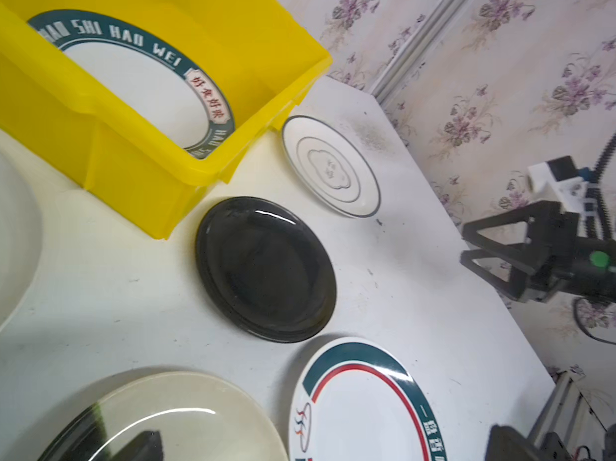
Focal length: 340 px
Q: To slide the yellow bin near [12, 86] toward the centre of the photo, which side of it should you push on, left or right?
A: Left.
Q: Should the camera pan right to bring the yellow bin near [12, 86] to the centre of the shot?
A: No.
